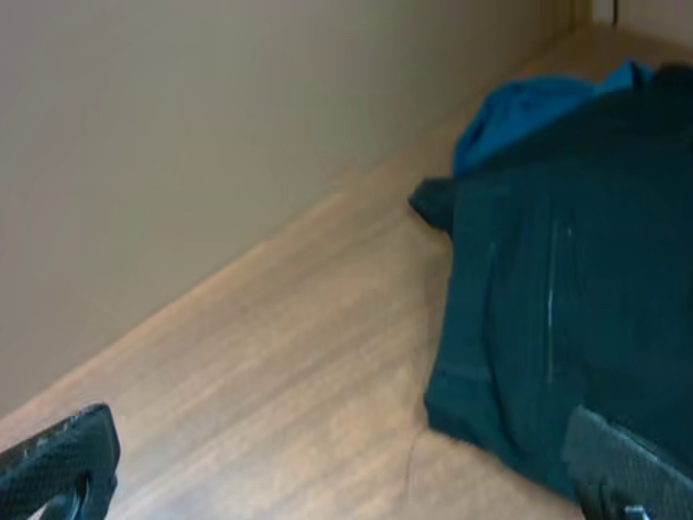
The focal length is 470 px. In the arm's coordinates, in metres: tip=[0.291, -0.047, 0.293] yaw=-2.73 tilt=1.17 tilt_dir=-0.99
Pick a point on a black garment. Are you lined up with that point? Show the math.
Black garment: pixel (631, 275)
Where the gripper would land if lowered vertically: below the picture
Error right in the picture ≈ 0.117 m
Error up in the picture ≈ 0.164 m
Picture right, in the arm's axes = (cos(yaw), sin(yaw)) = (cos(-2.73), sin(-2.73)) = (-0.916, -0.400)
Picture up, in the arm's axes = (-sin(yaw), cos(yaw)) = (0.400, -0.916)
Move = error right · picture right + error up · picture up = 0.117 · (-0.916, -0.400) + 0.164 · (0.400, -0.916) = (-0.042, -0.197) m
Target = tip + move = (0.291, -0.047) + (-0.042, -0.197) = (0.249, -0.244) m
Distance to move = √((-0.042)² + (-0.197)²) = 0.201 m
Lined up (within 0.02 m)? 0.201 ≥ 0.02, so no
